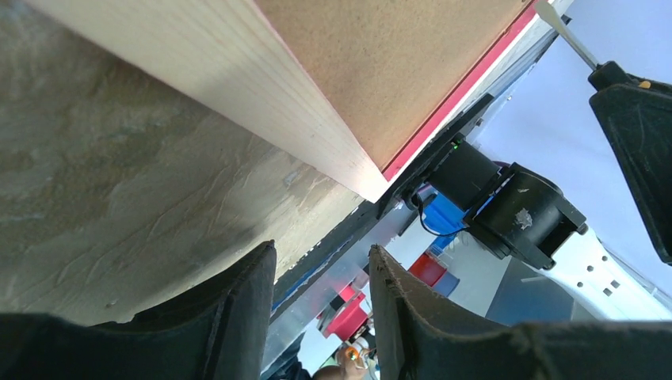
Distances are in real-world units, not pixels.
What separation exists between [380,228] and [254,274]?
383 millimetres

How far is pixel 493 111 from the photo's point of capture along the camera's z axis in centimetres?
59.2

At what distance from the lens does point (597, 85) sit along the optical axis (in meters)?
0.16

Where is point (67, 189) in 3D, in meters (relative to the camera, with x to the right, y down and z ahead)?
(-0.051, -0.001, 0.062)

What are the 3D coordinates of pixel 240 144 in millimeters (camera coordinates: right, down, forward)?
(-28, -13, 94)

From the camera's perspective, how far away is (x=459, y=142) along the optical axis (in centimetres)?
37.2

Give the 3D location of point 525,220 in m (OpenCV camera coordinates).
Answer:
(0.175, 0.026, 0.323)

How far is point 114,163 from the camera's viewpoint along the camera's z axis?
2.60 inches

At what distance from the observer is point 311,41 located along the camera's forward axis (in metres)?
0.07

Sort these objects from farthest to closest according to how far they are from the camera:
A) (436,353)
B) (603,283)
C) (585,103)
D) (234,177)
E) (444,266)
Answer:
(444,266), (585,103), (603,283), (234,177), (436,353)

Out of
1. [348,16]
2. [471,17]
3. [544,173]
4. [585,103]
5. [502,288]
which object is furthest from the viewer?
[502,288]

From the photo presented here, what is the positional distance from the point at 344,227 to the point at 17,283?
0.797ft

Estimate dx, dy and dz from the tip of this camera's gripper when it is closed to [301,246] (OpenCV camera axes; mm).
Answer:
(-18, 11, 77)

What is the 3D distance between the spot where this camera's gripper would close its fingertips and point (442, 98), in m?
0.10

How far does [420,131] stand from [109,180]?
14.9cm

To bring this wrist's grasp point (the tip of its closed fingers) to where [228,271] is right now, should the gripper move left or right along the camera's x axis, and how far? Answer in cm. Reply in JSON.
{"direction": "left", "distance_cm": 2.7}

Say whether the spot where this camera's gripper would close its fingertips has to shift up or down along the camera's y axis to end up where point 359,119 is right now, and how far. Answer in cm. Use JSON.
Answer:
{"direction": "up", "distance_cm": 4.9}

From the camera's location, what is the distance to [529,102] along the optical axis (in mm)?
584

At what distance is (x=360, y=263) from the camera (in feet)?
2.01

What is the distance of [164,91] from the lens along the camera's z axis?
0.06 meters

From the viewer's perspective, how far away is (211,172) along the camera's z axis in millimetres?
92

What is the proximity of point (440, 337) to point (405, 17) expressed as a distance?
8.4 centimetres

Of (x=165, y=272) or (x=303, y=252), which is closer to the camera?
(x=165, y=272)

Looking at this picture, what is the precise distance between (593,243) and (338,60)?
356 mm

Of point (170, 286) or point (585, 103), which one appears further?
point (585, 103)
